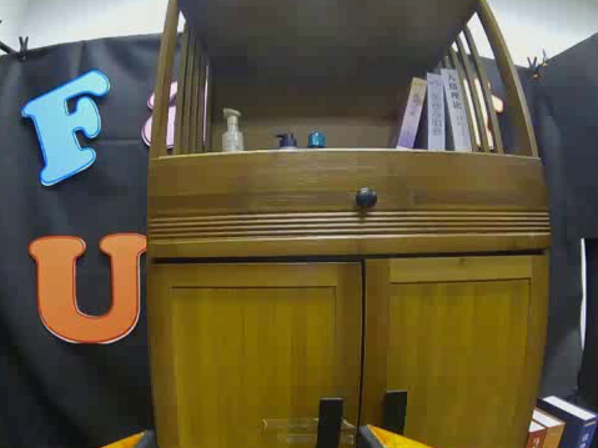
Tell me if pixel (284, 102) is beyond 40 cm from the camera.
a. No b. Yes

b

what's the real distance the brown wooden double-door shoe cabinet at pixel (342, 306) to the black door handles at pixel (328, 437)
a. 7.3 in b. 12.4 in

a

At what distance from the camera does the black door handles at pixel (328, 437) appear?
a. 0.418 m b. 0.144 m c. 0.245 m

a

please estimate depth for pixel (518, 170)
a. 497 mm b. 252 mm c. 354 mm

a

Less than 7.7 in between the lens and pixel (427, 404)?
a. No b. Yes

a

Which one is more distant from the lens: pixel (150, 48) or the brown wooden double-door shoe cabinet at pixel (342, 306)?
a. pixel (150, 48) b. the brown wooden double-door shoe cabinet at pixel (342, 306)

a

